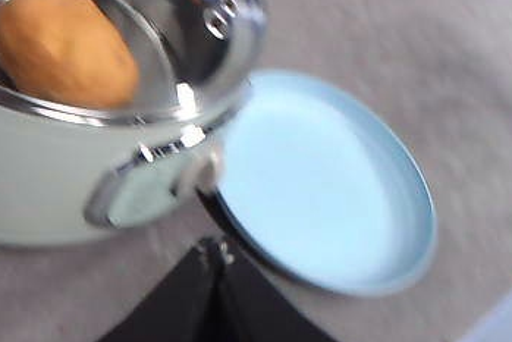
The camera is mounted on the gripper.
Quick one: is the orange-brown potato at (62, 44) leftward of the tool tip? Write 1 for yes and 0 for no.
1
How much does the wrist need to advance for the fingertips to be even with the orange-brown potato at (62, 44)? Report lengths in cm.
23.9
